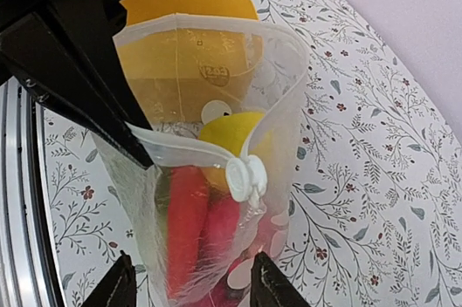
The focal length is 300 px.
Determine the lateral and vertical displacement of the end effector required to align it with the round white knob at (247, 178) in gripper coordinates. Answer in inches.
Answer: right 0.7in, up 1.2in
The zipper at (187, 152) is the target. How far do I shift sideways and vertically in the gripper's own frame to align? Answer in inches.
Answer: left 0.1in, up 1.1in
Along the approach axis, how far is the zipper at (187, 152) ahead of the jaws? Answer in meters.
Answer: ~0.030m
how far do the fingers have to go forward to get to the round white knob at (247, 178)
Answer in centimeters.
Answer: ~1.2cm
